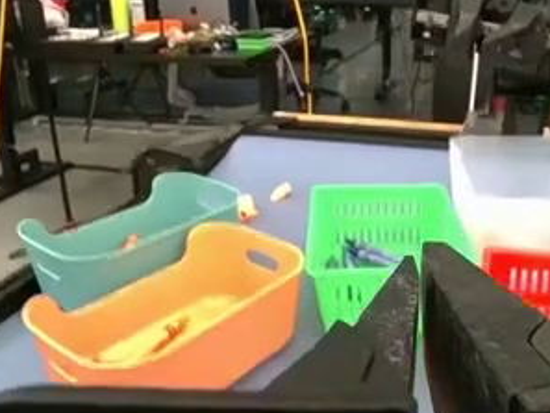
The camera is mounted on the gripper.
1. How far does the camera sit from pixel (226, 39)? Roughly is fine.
~88 inches
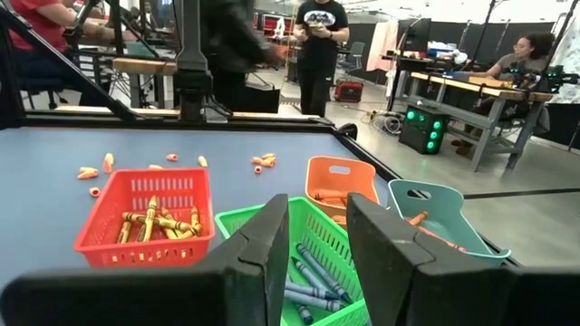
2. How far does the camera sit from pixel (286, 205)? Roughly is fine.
~4 inches
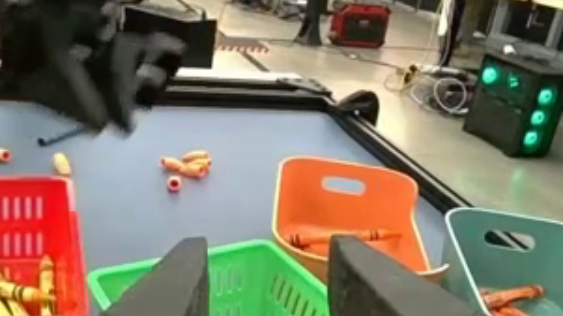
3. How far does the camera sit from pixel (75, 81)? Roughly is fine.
~13 inches
